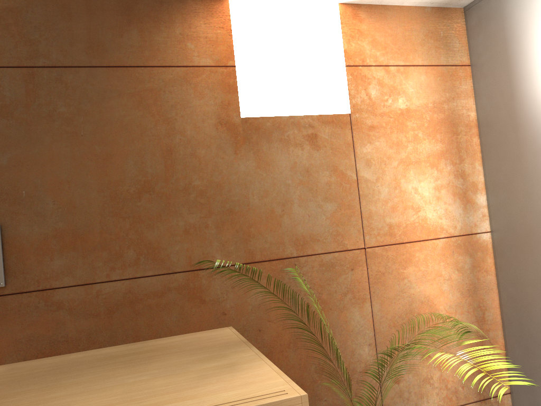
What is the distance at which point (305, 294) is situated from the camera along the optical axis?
2344mm

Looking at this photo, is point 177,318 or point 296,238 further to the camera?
point 296,238

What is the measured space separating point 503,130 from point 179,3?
1812mm

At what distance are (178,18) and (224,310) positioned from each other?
1.41m

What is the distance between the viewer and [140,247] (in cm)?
213

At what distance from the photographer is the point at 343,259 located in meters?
2.42

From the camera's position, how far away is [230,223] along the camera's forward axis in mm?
2260

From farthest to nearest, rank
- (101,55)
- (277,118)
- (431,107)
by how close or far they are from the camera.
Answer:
(431,107) > (277,118) > (101,55)

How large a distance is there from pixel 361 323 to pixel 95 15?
1.97m

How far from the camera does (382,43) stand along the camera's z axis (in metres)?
2.57

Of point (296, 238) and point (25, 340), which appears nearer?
point (25, 340)

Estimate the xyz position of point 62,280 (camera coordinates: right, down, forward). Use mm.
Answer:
(-903, 335, 2029)

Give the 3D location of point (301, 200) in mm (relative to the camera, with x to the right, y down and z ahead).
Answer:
(159, -15, 2374)

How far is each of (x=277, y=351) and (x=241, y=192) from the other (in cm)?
79

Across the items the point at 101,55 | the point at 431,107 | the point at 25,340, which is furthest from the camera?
the point at 431,107

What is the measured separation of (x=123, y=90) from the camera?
7.08 ft

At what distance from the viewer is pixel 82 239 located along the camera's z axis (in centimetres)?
206

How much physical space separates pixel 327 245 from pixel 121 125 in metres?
1.16

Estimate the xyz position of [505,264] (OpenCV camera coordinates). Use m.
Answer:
(1.31, 0.34, 2.60)

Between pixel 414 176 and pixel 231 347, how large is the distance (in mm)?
1389

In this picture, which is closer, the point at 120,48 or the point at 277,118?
the point at 120,48

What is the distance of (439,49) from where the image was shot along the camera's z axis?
8.78ft

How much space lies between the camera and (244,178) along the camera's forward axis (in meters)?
2.29
